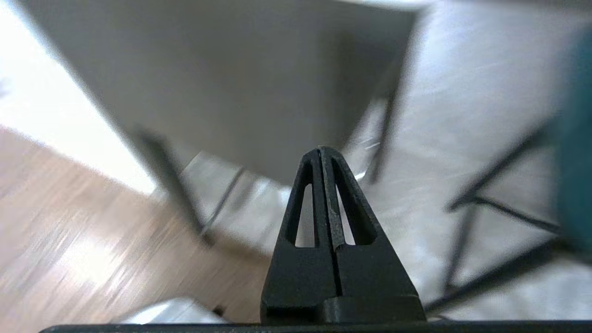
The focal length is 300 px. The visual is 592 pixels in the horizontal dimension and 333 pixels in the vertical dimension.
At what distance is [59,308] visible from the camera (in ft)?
2.689

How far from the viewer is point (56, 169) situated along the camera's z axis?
1120 millimetres

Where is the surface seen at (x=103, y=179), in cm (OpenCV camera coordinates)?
(-70.1, 4.4, 107.6)

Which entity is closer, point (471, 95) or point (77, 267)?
point (77, 267)

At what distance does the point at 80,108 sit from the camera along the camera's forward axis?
52.13 inches

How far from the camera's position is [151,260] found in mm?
885

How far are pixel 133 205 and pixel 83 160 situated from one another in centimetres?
33.5

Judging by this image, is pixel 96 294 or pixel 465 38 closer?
pixel 96 294

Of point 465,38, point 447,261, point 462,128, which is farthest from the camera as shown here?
point 465,38

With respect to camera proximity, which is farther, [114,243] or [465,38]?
[465,38]

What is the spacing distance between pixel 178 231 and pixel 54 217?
447 millimetres

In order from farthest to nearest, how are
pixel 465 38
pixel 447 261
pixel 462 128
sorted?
1. pixel 465 38
2. pixel 462 128
3. pixel 447 261

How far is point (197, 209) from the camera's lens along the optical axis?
0.762 meters

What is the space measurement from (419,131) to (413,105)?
14.3 cm

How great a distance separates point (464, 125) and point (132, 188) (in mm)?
1236

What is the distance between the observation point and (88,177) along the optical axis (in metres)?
1.084

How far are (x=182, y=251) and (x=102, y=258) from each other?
9.62 inches

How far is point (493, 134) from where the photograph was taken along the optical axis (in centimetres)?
108.5

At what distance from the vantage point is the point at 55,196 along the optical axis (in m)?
1.046

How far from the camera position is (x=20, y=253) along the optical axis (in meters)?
0.924

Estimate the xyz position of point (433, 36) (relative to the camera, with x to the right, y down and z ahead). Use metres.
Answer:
(0.682, -0.652, 1.476)

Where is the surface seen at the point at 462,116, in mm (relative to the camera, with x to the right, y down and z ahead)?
(641, -197, 1147)

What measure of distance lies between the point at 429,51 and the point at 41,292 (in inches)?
68.17
